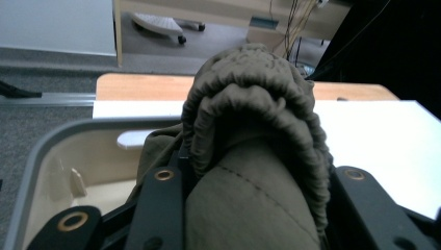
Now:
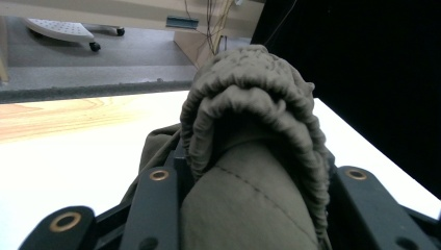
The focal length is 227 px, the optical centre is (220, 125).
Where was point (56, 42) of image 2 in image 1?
[152, 34]
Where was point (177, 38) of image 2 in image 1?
[250, 36]
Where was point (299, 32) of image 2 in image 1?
[383, 38]
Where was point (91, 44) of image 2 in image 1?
[179, 37]
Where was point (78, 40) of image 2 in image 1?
[169, 33]
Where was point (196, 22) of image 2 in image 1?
[276, 22]
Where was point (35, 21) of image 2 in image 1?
[140, 16]
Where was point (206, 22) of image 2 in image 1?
[287, 23]
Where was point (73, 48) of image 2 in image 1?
[164, 40]
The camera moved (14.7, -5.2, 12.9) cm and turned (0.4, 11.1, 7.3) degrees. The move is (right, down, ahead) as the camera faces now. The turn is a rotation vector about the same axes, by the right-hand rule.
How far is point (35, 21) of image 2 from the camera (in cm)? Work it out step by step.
Same point in image 1: (140, 16)
Lens distortion: small
Without the rotation = (140, 16) rotated by (-0.4, -11.1, -7.3) degrees = (72, 22)
Shift in x = 72 - 35 = 37 px
Pixels from centre = 72 - 220 = -148 px
Depth = (focal length * move right - pixels from centre * move ahead) / shift = (227 * 14.7 - (-148) * 12.9) / 37 = (3336.9 - (-1909.2)) / 37 = 5246.1 / 37 = 141.8 cm
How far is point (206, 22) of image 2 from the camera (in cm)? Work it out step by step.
Same point in image 1: (287, 23)
Lens distortion: small
Without the rotation = (287, 23) rotated by (-0.4, -11.1, -7.3) degrees = (228, 23)
Shift in x = 228 - 206 = 22 px
Pixels from centre = 228 - 220 = 8 px
Depth = (focal length * move right - pixels from centre * move ahead) / shift = (227 * 14.7 - 8 * 12.9) / 22 = (3336.9 - 103.2) / 22 = 3233.7 / 22 = 147.0 cm
